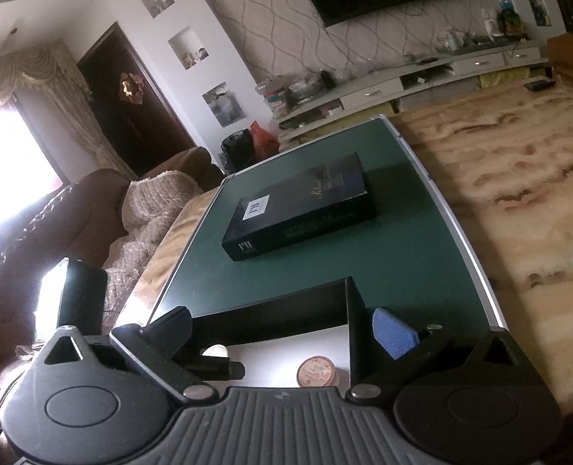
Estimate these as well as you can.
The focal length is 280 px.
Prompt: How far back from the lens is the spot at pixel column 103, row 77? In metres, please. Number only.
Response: 2.089

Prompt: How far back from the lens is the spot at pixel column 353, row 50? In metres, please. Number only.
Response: 1.815

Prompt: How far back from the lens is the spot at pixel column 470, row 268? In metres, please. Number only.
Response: 0.278

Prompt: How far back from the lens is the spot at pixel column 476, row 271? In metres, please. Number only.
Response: 0.271

